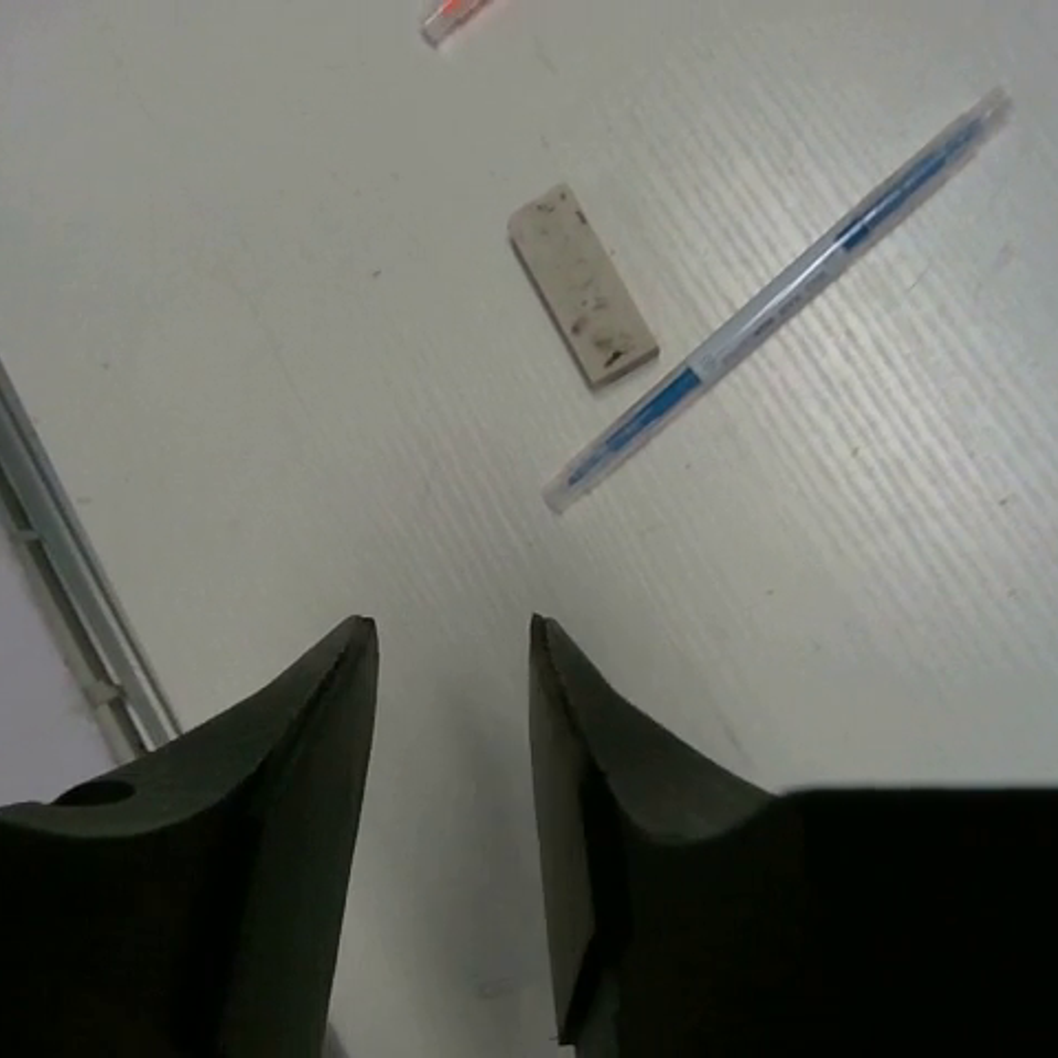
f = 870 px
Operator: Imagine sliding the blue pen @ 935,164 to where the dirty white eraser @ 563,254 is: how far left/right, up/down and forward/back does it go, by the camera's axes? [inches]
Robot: Left: 3.7 inches; down: 0.7 inches; forward: 0.8 inches.
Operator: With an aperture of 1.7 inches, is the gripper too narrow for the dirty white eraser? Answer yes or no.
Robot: No.
